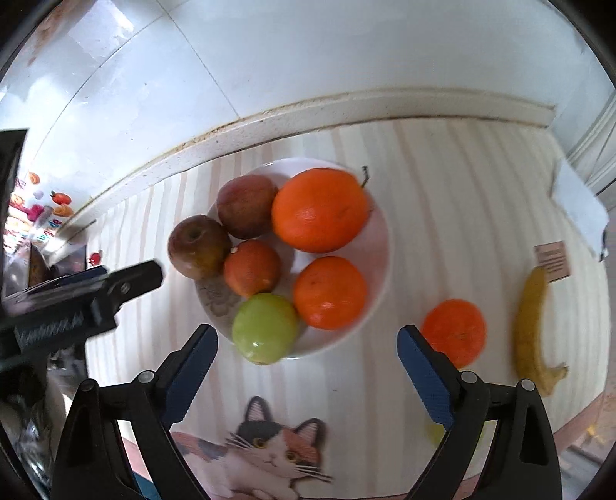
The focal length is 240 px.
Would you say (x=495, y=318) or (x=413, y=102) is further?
(x=413, y=102)

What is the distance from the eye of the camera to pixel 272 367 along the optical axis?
23.4cm

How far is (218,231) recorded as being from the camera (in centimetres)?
21.1

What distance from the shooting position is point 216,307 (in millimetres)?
238

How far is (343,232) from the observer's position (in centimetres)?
18.9

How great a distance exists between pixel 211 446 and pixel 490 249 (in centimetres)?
41.9

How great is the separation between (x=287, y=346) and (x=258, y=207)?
125 millimetres

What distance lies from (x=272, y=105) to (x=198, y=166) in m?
0.152

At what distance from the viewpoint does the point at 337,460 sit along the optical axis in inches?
7.55

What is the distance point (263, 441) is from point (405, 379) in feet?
0.570

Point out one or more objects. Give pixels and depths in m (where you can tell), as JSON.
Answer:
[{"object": "banana", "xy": [533, 327]}, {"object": "loose orange", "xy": [456, 330], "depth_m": 0.161}, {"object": "green apple", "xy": [266, 327], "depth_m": 0.177}, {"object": "white plate", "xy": [379, 246], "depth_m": 0.213}]

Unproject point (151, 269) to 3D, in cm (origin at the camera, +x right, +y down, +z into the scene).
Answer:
(-9.5, 0.5, 12.4)

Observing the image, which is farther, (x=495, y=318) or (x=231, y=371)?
(x=231, y=371)

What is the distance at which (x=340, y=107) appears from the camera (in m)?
0.256

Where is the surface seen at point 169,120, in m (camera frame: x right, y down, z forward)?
(-0.185, -0.191, 0.240)

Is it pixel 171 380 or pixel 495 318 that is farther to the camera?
pixel 495 318

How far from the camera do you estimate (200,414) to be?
23.8 centimetres

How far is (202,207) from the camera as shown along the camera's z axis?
30.5 cm
